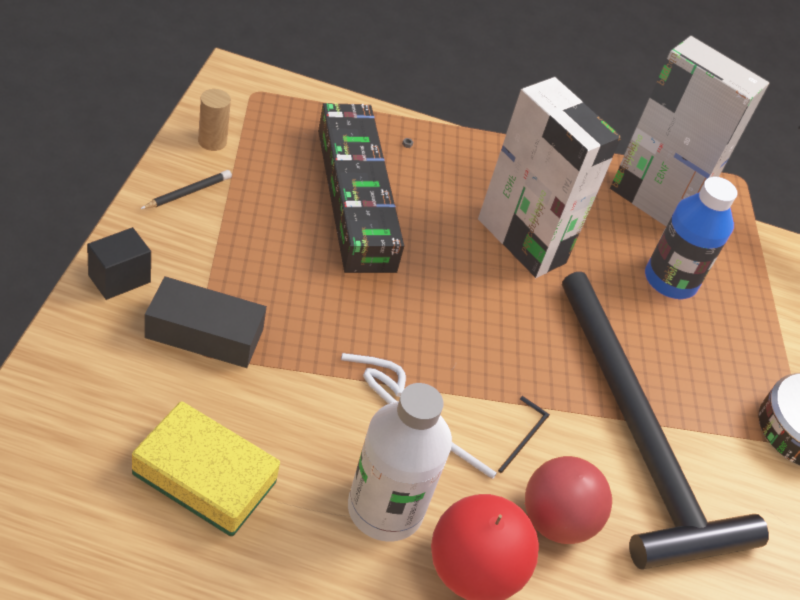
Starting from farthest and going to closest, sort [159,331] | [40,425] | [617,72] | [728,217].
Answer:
[617,72] → [728,217] → [159,331] → [40,425]

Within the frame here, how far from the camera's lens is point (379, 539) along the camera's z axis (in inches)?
33.18

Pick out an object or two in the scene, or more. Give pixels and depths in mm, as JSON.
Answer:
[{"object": "box", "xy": [359, 189], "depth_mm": 1034}, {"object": "block", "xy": [204, 322], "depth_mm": 908}]

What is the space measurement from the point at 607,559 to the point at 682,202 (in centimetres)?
34.6

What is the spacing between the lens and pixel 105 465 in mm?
842

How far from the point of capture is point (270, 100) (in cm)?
115.2

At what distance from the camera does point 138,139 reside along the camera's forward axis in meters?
2.077

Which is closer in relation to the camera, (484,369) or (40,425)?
(40,425)

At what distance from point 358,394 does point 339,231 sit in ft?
0.580

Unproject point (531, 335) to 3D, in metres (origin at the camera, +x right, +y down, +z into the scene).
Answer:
(0.119, 0.032, 1.006)

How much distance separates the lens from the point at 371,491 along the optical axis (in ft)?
2.641

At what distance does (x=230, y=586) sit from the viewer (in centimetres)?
79.8

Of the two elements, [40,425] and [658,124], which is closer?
[40,425]

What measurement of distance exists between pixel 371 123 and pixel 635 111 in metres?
1.444

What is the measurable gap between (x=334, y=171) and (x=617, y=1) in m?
1.843

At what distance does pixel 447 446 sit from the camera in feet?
2.577

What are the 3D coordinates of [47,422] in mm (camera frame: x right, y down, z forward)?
(-271, 94, 857)

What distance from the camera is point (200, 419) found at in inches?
33.43
